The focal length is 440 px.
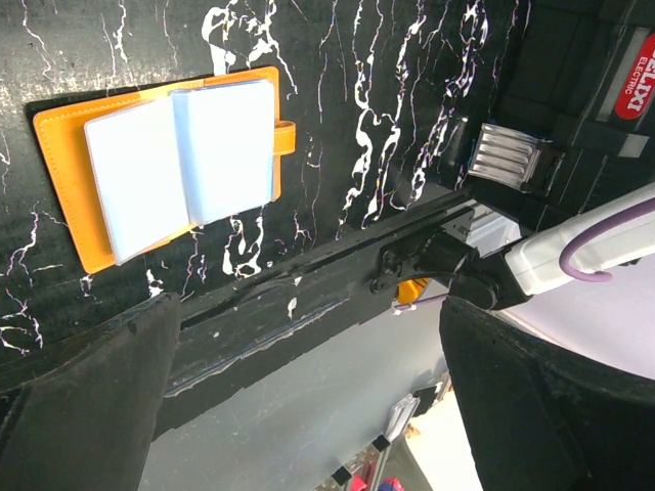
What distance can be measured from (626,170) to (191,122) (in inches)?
17.31

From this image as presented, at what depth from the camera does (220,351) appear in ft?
1.390

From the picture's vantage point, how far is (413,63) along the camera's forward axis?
41.0cm

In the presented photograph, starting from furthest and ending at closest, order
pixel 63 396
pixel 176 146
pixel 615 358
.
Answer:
pixel 615 358, pixel 176 146, pixel 63 396

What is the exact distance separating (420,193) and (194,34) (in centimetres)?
33.7

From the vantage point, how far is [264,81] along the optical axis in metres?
0.296

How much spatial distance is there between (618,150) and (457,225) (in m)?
0.218

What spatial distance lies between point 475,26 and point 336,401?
51.4cm

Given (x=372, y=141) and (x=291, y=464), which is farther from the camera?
(x=291, y=464)

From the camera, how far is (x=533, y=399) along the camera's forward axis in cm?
8.7

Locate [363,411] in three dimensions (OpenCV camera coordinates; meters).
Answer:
(0.062, 0.285, 0.756)

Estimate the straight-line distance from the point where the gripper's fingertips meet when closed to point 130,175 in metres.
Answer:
0.162

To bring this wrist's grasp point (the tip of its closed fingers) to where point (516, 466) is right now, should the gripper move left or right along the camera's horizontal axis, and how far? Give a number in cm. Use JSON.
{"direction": "right", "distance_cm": 4.7}

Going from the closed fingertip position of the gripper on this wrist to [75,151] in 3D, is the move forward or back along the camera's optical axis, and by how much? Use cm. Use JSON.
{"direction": "forward", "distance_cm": 8.8}

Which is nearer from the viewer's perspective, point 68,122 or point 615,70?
point 68,122

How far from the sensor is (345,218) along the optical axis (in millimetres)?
454

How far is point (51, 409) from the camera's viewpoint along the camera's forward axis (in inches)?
2.98

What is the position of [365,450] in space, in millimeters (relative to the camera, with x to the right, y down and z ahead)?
(75, 405, 868)

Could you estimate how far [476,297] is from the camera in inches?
20.13

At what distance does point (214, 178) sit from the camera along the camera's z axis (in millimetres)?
304

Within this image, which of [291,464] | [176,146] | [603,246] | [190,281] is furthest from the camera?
[291,464]

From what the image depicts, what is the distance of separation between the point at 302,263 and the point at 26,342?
24.0 centimetres

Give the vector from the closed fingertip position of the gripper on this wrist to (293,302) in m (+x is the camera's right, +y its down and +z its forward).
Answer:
(-0.029, 0.040, 0.315)

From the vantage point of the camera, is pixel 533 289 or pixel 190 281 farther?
pixel 533 289

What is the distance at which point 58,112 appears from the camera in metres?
0.224

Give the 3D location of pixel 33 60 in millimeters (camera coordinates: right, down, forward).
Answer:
(-146, -91, 213)

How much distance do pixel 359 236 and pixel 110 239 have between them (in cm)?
28.2
